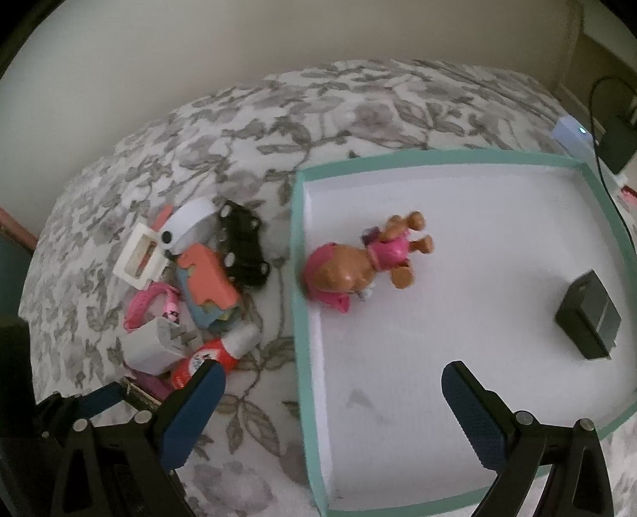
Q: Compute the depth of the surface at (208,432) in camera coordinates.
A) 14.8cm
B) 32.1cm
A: A
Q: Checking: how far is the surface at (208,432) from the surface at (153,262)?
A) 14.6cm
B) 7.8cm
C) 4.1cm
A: A
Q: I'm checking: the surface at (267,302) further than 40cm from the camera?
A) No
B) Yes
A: A
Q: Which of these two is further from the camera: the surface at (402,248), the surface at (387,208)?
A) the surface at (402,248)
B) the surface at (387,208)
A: B
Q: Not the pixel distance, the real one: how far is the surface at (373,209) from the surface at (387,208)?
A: 1.0cm.
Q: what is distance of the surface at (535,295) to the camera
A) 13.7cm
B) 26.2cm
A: A
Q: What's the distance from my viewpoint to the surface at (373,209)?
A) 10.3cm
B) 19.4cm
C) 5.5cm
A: B
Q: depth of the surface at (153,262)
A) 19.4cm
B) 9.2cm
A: A
